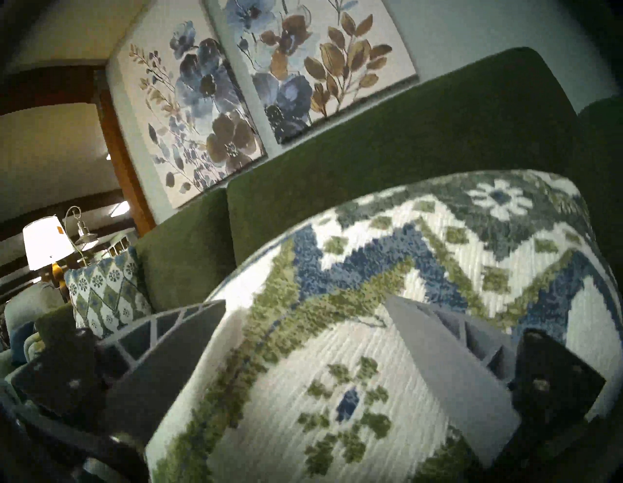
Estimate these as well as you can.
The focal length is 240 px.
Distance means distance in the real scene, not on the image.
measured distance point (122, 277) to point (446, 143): 129 centimeters
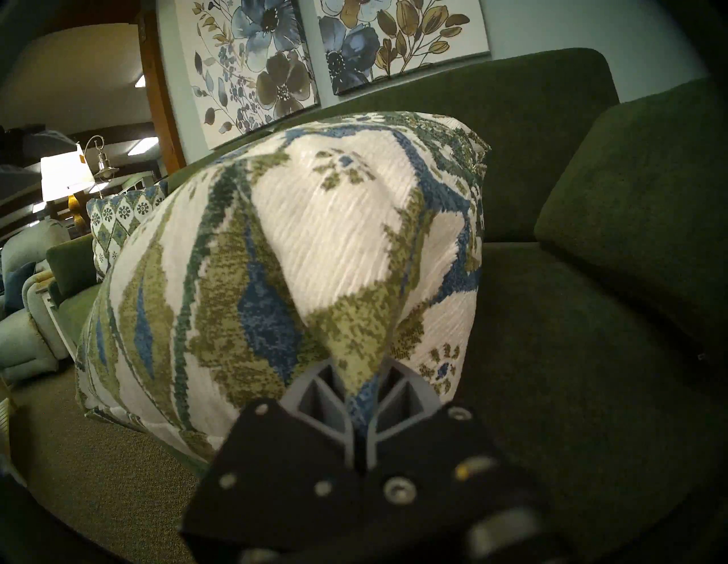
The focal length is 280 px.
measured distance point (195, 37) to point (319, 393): 199 centimeters
